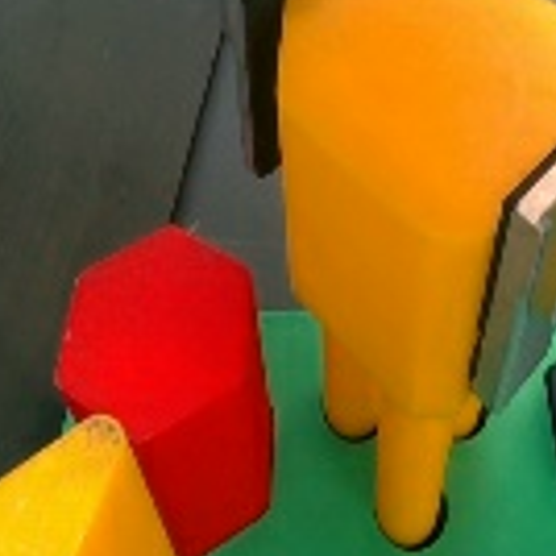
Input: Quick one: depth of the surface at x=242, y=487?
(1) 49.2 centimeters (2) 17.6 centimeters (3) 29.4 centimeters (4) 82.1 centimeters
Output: (2) 17.6 centimeters
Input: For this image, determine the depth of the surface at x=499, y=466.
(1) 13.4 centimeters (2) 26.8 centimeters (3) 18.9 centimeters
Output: (3) 18.9 centimeters
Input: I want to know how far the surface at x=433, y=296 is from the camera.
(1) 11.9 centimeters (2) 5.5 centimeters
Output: (1) 11.9 centimeters
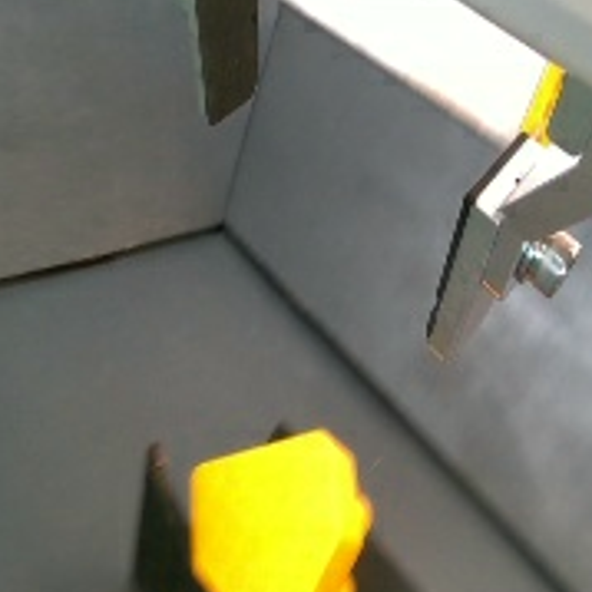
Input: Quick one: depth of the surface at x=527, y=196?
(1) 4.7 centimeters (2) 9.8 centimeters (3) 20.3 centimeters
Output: (2) 9.8 centimeters
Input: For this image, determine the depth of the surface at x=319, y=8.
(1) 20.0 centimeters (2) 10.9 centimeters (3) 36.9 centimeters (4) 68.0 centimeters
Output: (4) 68.0 centimeters
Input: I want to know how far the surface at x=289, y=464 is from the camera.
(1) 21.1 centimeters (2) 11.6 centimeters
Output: (1) 21.1 centimeters
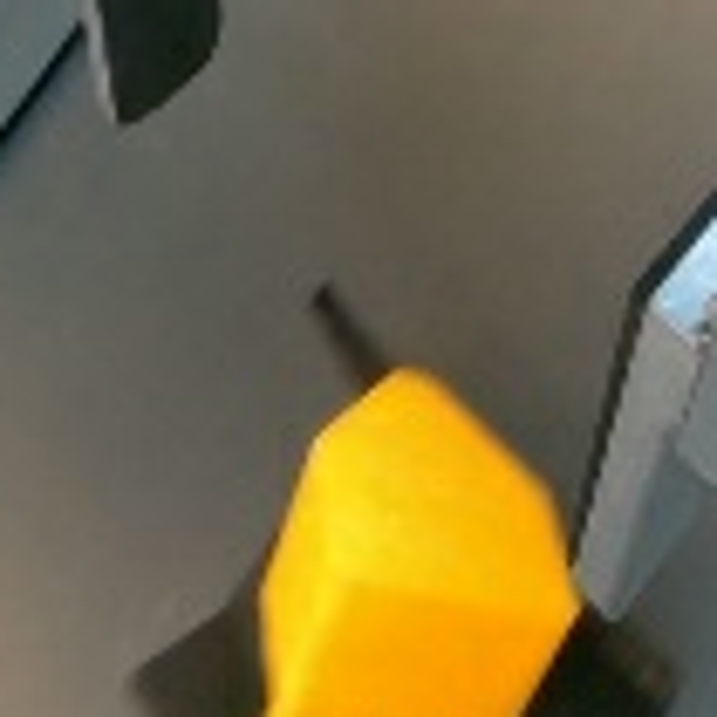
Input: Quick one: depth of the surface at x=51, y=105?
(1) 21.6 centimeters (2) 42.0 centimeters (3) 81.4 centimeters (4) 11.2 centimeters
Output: (2) 42.0 centimeters
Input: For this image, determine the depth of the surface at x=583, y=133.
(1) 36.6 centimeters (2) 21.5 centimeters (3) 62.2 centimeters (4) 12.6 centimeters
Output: (1) 36.6 centimeters
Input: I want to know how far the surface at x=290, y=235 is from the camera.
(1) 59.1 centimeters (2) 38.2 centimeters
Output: (2) 38.2 centimeters
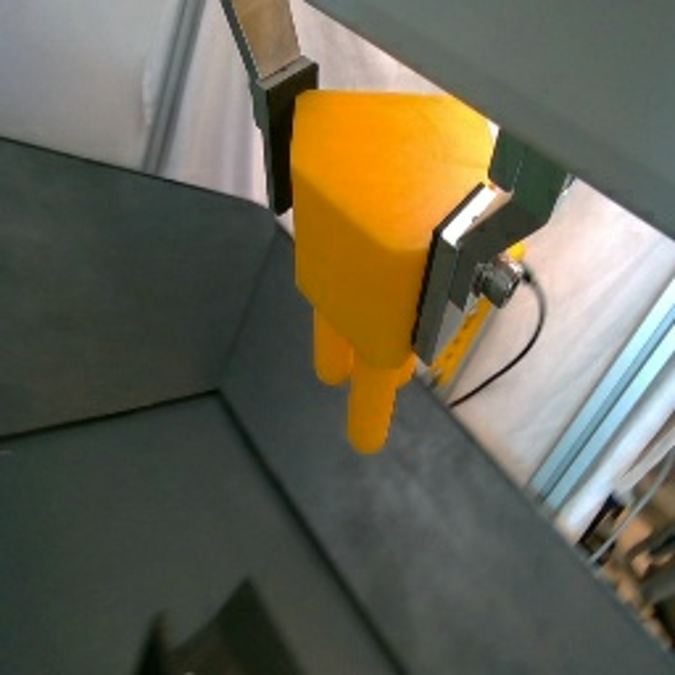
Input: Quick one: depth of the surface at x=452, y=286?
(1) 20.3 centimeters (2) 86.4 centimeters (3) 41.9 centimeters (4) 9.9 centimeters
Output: (4) 9.9 centimeters
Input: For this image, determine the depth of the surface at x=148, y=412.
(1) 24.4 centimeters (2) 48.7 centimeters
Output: (2) 48.7 centimeters
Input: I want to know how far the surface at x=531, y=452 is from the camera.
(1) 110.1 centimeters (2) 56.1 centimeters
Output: (2) 56.1 centimeters
